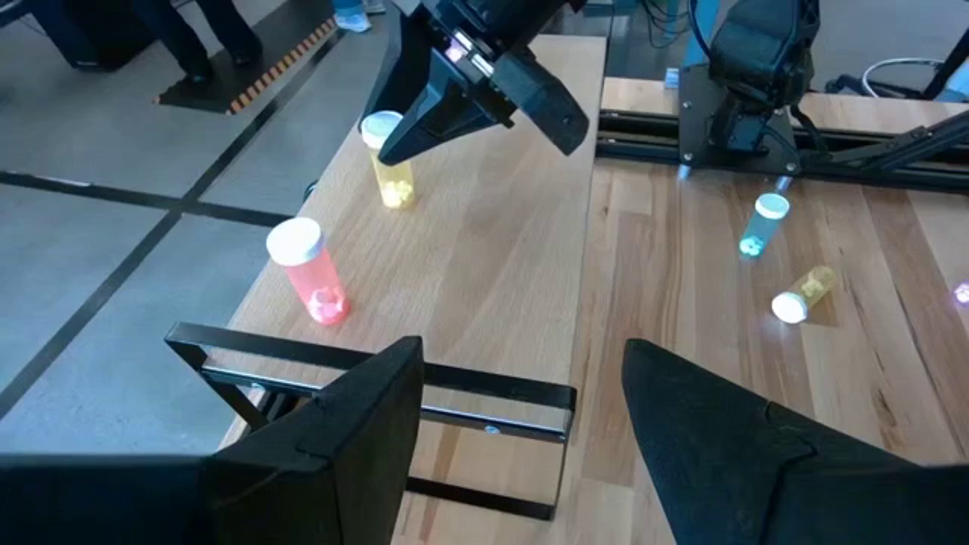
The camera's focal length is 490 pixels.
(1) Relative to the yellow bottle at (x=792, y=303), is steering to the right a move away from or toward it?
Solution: toward
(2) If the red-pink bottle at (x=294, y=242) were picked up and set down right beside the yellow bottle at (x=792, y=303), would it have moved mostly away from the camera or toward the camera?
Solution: away from the camera
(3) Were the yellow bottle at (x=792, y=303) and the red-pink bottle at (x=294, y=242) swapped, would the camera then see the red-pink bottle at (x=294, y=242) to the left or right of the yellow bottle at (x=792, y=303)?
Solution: right
